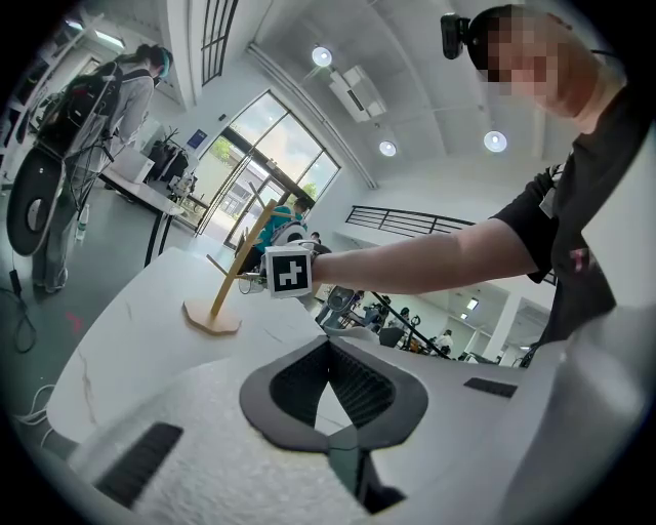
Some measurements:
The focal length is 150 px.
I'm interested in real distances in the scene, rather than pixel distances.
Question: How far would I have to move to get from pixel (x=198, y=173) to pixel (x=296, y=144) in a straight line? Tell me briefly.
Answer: Best guess: 2.88 meters.

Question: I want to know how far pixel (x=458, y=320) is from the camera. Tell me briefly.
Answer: It's roughly 4.13 meters from the lens.

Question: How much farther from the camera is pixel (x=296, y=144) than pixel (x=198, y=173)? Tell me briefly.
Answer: It's 1.16 meters deeper.

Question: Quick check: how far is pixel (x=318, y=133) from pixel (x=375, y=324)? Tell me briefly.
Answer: Best guess: 5.60 meters.

